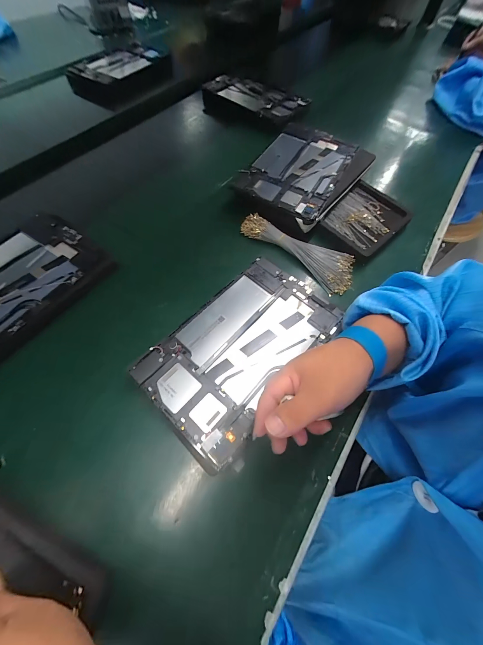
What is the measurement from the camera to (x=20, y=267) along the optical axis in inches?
13.93

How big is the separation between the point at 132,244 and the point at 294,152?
1.099 ft

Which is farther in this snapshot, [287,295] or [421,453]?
[287,295]

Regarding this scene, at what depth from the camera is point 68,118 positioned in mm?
770

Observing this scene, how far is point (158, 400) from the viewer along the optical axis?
272 mm

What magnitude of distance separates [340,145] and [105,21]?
0.94 meters

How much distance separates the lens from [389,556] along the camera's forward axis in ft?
0.63

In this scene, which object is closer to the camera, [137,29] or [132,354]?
[132,354]

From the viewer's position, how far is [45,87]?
0.69m

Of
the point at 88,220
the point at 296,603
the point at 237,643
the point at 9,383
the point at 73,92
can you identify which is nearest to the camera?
the point at 237,643

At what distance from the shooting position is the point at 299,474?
271 millimetres

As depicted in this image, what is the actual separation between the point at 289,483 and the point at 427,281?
0.26 metres

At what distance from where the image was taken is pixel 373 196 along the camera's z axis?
0.47 metres

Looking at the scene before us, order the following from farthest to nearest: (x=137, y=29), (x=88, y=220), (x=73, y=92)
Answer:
(x=137, y=29) > (x=73, y=92) > (x=88, y=220)

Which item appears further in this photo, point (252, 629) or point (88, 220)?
point (88, 220)

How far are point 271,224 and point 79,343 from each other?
336 millimetres

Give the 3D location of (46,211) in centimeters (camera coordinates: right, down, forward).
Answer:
(-31.5, -17.8, 40.2)

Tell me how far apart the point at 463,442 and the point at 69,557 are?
0.34 m

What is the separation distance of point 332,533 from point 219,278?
13.03 inches

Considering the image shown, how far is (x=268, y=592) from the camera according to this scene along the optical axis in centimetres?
22.4

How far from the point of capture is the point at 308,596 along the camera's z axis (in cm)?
24.2

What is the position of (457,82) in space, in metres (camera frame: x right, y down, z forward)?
(0.577, -0.642, 0.668)

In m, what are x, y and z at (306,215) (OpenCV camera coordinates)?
(0.100, -0.165, 0.385)
